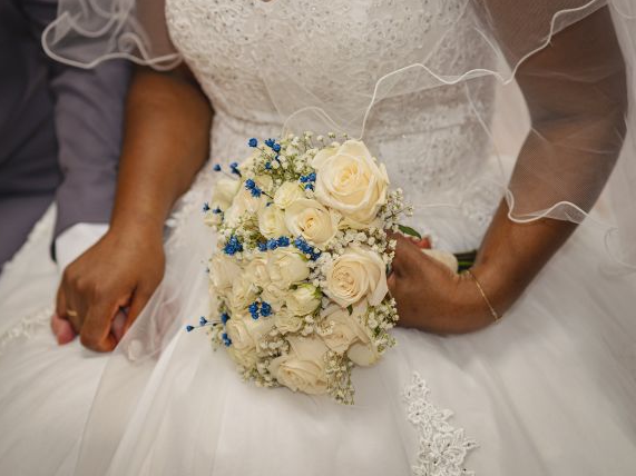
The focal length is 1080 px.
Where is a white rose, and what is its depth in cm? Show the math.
Location: (351, 180)
Endpoints: (325, 148), (375, 216)
Apparent size = sqrt((375 - 325)**2 + (216 - 148)**2) = 84 px
Physical size ~ 7.1 cm
Depth = focal length * physical size / apparent size = 1080 * 7.1 / 84 = 91.3 cm
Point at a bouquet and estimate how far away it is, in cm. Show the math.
Location: (303, 261)
Endpoints: (296, 390), (307, 132)
Apparent size = sqrt((307 - 296)**2 + (390 - 132)**2) = 258 px
Physical size ~ 22.3 cm
Depth = focal length * physical size / apparent size = 1080 * 22.3 / 258 = 93.3 cm
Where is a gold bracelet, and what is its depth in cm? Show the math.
Location: (483, 296)
Endpoints: (468, 269), (498, 319)
Apparent size = sqrt((498 - 468)**2 + (319 - 269)**2) = 58 px
Physical size ~ 5.7 cm
Depth = focal length * physical size / apparent size = 1080 * 5.7 / 58 = 106.1 cm
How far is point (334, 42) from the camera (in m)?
1.04
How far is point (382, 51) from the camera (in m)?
1.04
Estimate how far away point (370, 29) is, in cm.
103.3
